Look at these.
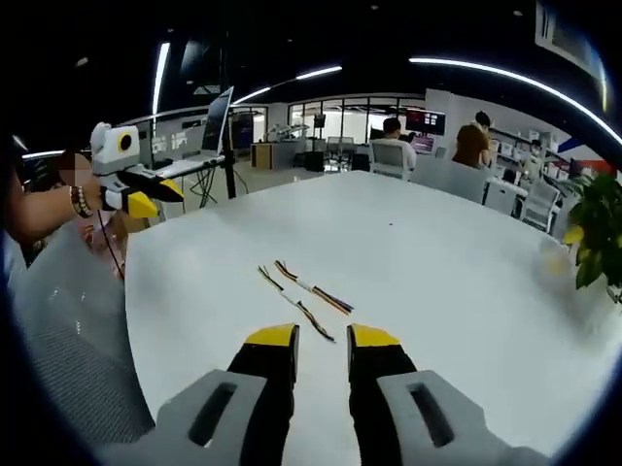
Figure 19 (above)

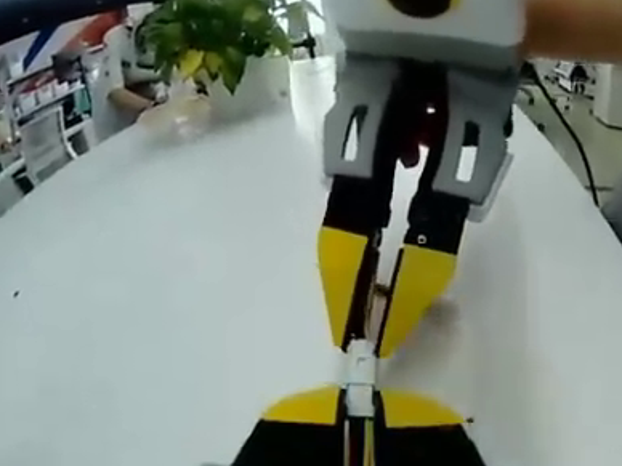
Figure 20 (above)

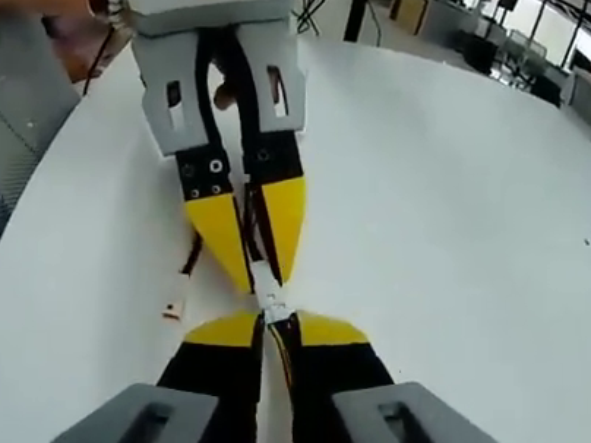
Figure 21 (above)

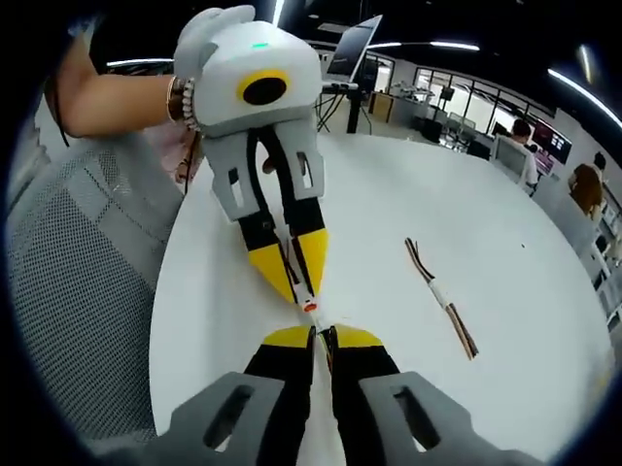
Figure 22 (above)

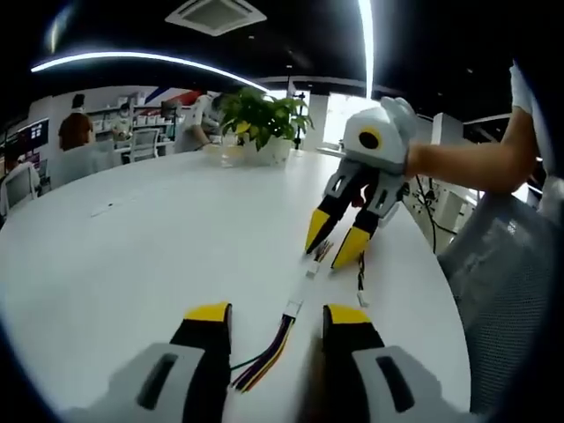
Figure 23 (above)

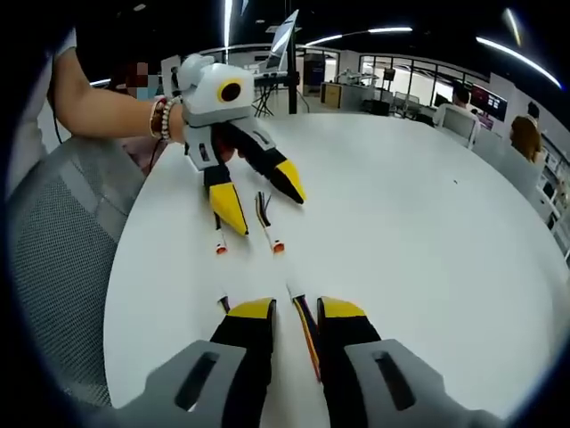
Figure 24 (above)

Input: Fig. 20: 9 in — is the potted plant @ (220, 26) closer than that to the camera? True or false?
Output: False
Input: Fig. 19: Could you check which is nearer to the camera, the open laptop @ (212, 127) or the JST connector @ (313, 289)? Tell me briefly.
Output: Closer: the JST connector
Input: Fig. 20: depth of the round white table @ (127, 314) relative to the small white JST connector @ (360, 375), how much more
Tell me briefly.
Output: Estimated 4.3 in.
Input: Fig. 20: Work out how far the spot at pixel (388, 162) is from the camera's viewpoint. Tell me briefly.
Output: Depth: 5.6 in.
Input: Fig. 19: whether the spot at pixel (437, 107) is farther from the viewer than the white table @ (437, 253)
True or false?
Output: True
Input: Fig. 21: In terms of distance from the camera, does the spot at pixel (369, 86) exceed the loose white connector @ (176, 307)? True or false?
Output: True
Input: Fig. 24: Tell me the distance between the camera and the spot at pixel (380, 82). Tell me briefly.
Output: The camera is 155.2 in from the spot at pixel (380, 82).
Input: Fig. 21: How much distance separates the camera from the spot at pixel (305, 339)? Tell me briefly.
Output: Roughly 3.7 in.
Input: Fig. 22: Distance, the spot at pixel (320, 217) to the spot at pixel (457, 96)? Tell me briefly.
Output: roughly 250.8 in
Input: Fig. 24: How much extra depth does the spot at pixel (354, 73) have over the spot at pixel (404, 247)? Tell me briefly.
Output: I'd say 147.5 in.
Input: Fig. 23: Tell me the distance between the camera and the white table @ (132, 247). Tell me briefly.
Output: Depth: 6.9 in.
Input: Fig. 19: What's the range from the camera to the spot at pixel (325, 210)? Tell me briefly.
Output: It's about 23.1 in away.
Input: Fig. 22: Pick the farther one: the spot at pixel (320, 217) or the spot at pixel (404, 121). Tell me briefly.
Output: Farther: the spot at pixel (404, 121)
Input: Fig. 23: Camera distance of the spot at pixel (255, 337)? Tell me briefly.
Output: The depth is 4.5 in.
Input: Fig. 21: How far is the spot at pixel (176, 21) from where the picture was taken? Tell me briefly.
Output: 4.2 in, roughly.
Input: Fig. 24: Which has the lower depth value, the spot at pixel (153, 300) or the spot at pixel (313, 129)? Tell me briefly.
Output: The spot at pixel (153, 300) sits closer.
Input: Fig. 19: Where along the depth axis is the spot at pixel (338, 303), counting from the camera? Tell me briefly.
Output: It's roughly 10.8 in from the lens.
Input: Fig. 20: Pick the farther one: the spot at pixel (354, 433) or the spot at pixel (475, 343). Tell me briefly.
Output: The spot at pixel (475, 343), by depth.
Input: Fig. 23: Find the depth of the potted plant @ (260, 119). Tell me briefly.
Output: Depth: 24.2 in.
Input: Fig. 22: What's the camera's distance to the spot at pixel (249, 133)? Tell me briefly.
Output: I'd say 4.8 in.
